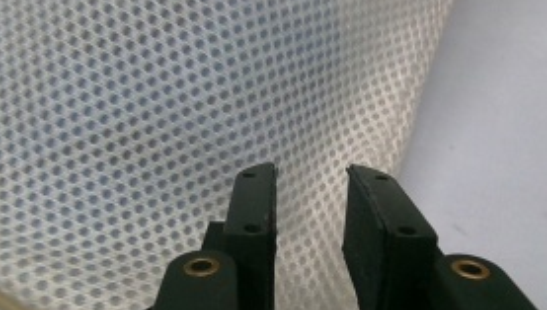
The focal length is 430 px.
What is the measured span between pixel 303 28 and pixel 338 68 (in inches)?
0.81

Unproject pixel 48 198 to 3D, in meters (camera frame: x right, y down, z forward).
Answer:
(-0.068, 0.013, 0.128)

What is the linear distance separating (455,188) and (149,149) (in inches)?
4.38

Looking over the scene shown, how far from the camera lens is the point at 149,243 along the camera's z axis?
0.419 ft

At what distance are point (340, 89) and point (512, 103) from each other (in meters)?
0.085

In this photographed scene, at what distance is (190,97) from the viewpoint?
13.5 centimetres

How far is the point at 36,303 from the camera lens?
11.6cm

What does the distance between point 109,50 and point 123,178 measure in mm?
39

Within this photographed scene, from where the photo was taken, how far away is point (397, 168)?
0.537 feet

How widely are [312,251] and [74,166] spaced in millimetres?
77

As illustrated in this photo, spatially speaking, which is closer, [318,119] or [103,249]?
[103,249]

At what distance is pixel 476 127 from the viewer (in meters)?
0.180

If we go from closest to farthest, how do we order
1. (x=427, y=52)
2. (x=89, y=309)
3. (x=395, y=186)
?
(x=395, y=186) < (x=89, y=309) < (x=427, y=52)

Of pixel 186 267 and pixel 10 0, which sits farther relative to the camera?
pixel 10 0

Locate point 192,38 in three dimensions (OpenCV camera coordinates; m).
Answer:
(-0.025, -0.035, 0.133)

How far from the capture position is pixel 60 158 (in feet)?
0.430

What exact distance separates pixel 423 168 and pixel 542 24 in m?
0.116

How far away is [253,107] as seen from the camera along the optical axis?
0.460 ft

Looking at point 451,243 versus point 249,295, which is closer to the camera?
point 249,295

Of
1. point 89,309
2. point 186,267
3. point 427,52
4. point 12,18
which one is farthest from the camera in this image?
point 427,52

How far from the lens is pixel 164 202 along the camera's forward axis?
132mm

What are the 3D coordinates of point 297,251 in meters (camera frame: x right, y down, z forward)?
(0.007, 0.029, 0.128)

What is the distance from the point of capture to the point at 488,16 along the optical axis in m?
0.226
